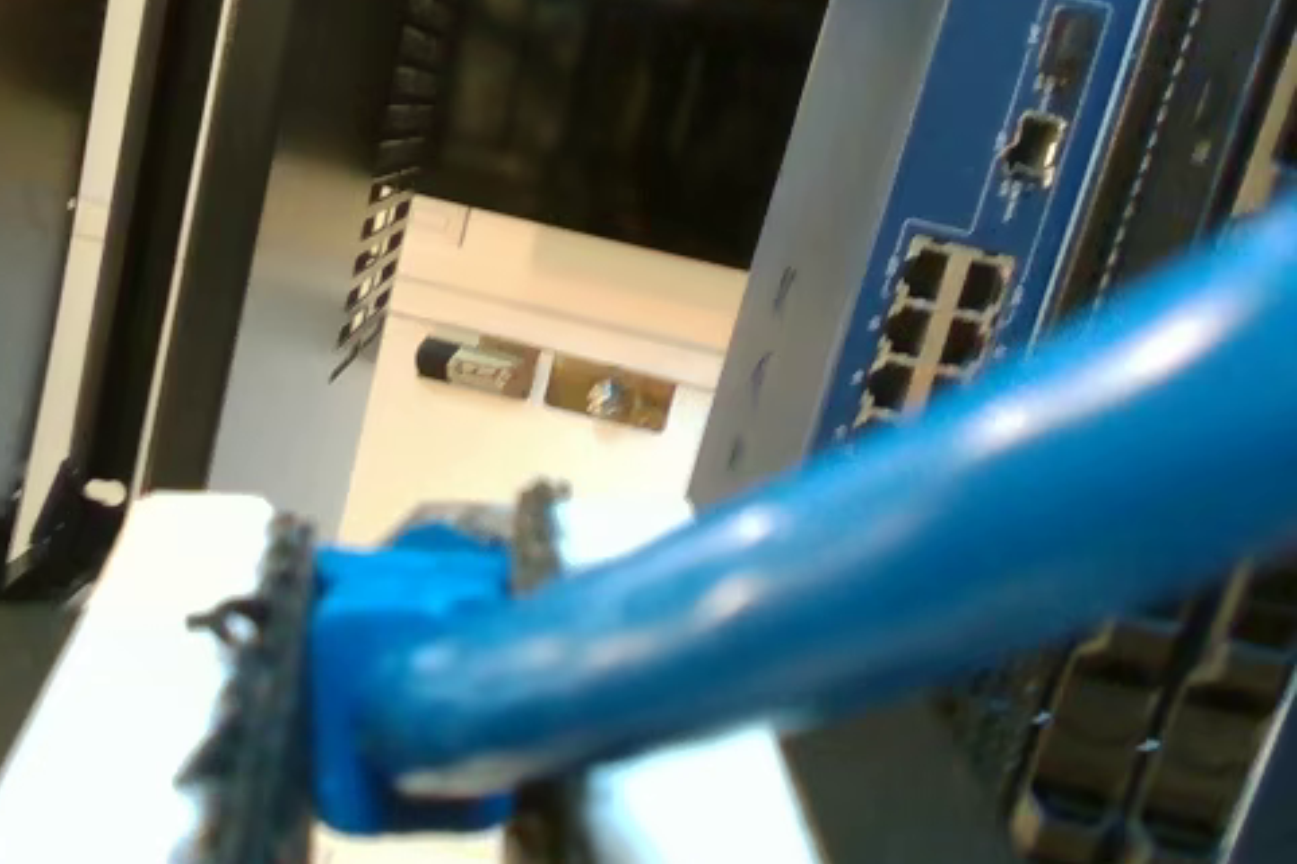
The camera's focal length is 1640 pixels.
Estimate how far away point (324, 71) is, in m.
0.460
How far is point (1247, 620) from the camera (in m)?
0.414
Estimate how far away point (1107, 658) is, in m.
0.421
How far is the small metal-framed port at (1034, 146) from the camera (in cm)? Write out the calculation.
True size ≈ 1.6 cm
Edge pixels: (1025, 182), (1043, 114)
Apparent size = √((1043 − 1025)² + (182 − 114)²) = 70 px
Depth = focal length × true size / apparent size = 1640 × 1.6 / 70 = 37.5 cm
